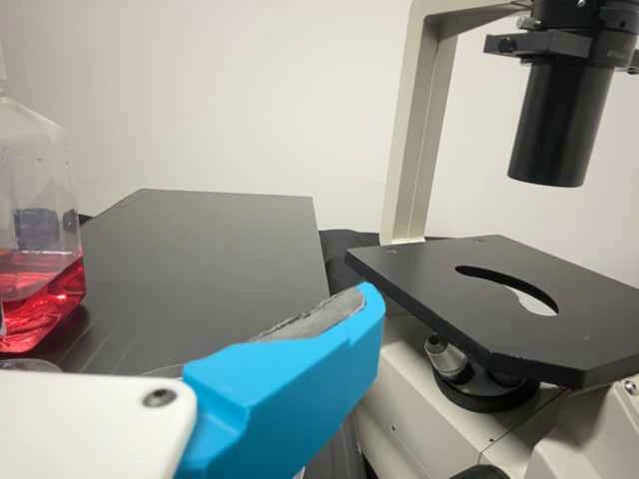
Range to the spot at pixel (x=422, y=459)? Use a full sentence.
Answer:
Measured from the camera, the spot at pixel (x=422, y=459) is 34.5 cm away.
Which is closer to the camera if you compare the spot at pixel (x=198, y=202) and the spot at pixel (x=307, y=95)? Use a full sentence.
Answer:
Weighing the spot at pixel (x=198, y=202) against the spot at pixel (x=307, y=95) for camera distance, the nearer is the spot at pixel (x=198, y=202).
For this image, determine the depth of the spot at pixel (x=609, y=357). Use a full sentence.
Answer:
Seen from the camera, the spot at pixel (x=609, y=357) lies at a depth of 23.6 cm.
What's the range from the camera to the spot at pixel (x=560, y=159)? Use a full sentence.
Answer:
The estimated depth of the spot at pixel (x=560, y=159) from the camera is 26.2 cm.
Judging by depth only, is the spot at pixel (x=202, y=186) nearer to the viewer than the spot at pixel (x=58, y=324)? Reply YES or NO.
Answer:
NO
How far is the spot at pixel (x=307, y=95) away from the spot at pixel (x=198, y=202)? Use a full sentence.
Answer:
A straight line from the spot at pixel (x=307, y=95) to the spot at pixel (x=198, y=202) would be 44.5 cm long.
